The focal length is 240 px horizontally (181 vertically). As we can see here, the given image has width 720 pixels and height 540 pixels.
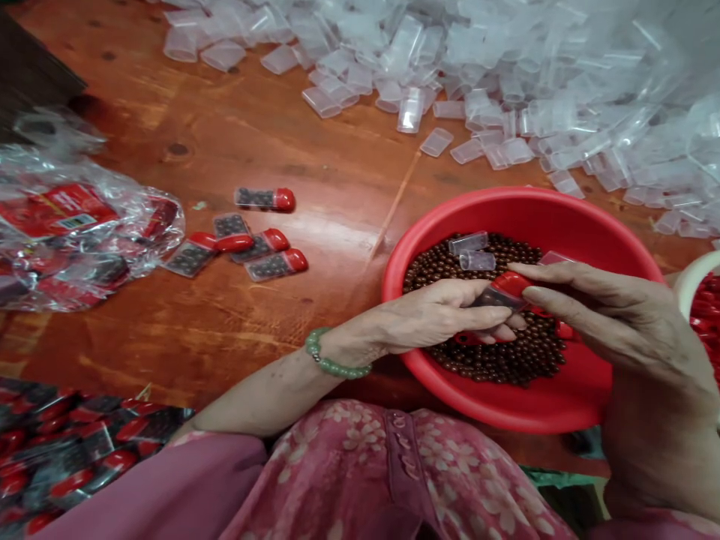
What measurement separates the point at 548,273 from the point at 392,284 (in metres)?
0.12

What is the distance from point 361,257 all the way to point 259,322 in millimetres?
170

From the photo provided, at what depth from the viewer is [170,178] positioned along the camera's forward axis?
349mm

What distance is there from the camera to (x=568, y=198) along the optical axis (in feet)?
0.82

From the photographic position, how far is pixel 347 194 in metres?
0.36

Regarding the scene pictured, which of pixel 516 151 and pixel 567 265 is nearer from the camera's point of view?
pixel 567 265

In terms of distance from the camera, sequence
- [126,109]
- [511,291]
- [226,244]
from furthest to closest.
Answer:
[126,109]
[226,244]
[511,291]

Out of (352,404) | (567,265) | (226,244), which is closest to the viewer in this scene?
(567,265)

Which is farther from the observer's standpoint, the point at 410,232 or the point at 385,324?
the point at 410,232

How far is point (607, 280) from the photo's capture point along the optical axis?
129mm

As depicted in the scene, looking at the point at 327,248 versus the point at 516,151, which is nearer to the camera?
the point at 327,248

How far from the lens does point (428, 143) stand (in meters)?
0.38

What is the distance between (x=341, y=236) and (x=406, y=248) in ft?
0.45

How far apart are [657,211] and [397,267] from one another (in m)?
0.58

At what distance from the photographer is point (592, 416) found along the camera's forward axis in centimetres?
20.3

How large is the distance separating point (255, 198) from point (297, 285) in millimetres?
162

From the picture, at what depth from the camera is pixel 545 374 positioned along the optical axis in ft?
0.88

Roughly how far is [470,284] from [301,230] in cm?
25.4

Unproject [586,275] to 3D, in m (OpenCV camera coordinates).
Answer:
(0.140, 0.004, 0.134)

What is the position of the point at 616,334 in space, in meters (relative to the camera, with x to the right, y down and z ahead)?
(0.149, 0.050, 0.123)

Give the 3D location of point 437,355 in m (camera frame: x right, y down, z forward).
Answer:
(0.092, 0.133, 0.274)

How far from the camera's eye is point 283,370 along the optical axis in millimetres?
201

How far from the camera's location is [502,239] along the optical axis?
339 mm
